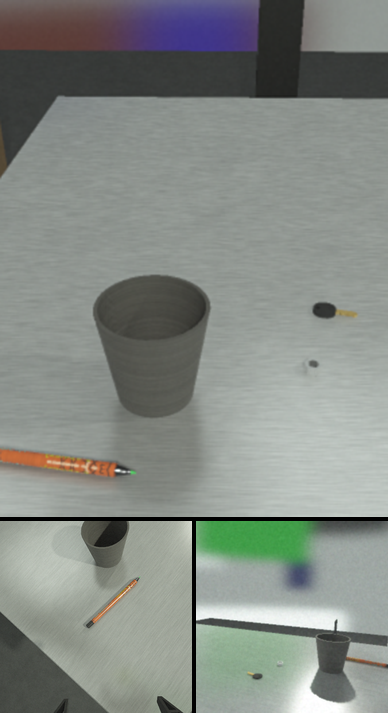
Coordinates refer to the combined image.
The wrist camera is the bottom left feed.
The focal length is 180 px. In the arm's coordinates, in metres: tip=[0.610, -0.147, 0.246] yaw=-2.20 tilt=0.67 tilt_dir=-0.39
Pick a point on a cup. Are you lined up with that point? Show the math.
Cup: pixel (105, 538)
Going straight down, the gripper lands at: (117, 687)
Gap right in the image ≈ -0.001 m
Gap up in the image ≈ 0.291 m
Image right, in the arm's axes = (cos(yaw), sin(yaw)) = (cos(-2.20), sin(-2.20)) = (-0.589, -0.808)
Image up, in the arm's axes = (-sin(yaw), cos(yaw)) = (0.808, -0.589)
Move = gap right · image right + gap up · image up = -0.001 · (-0.589, -0.808) + 0.291 · (0.808, -0.589) = (0.236, -0.171) m
Goal = tip + move = (0.610, -0.147) + (0.236, -0.171) = (0.846, -0.318) m
Length of the move = √(0.236² + (-0.171)²) = 0.291 m
Lined up (within 0.02 m)? 0.291 ≥ 0.02, so no
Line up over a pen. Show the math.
Pen: pixel (112, 603)
Going straight down, the gripper lands at: (117, 687)
Gap right in the image ≈ 0.002 m
Gap up in the image ≈ 0.150 m
Image right, in the arm's axes = (cos(yaw), sin(yaw)) = (cos(-2.20), sin(-2.20)) = (-0.589, -0.808)
Image up, in the arm's axes = (-sin(yaw), cos(yaw)) = (0.808, -0.589)
Move = gap right · image right + gap up · image up = 0.002 · (-0.589, -0.808) + 0.150 · (0.808, -0.589) = (0.120, -0.090) m
Goal = tip + move = (0.610, -0.147) + (0.120, -0.090) = (0.730, -0.237) m
Length of the move = √(0.120² + (-0.090)²) = 0.150 m
Lined up before moving (within 0.02 m)? 0.150 ≥ 0.02, so no
